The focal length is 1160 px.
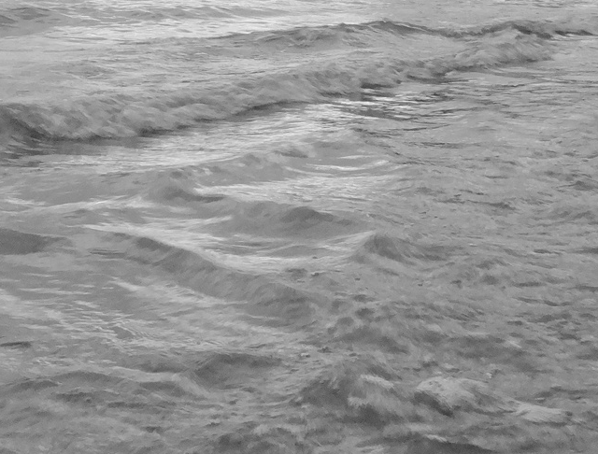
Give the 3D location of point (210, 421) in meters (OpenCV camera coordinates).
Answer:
(-0.23, 0.51, 3.15)

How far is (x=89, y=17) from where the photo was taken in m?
16.0

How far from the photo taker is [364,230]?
5081 millimetres

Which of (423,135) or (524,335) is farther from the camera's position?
(423,135)

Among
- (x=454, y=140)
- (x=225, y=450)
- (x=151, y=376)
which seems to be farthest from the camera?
(x=454, y=140)

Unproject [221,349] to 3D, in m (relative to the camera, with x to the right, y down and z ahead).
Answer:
(-0.24, 0.38, 3.71)

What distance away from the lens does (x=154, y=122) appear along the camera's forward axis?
28.0ft

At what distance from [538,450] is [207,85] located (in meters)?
7.77

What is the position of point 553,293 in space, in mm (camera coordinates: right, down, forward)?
(901, 240, 4055)

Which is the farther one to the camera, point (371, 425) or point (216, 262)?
point (216, 262)

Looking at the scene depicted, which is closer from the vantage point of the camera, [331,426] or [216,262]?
[331,426]

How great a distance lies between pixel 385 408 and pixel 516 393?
0.37 m

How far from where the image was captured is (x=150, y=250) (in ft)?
16.2

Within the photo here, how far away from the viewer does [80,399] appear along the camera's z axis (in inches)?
132

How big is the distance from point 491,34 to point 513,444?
40.8ft

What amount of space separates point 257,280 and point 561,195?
6.20 feet

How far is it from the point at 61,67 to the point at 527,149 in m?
5.41

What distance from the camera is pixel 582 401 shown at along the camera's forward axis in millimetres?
3102

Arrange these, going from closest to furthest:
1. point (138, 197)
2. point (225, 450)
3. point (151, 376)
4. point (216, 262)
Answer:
point (225, 450)
point (151, 376)
point (216, 262)
point (138, 197)

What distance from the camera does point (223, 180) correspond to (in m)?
6.44

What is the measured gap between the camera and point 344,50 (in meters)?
13.1

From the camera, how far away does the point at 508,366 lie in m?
3.39

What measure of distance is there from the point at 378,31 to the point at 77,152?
8105mm
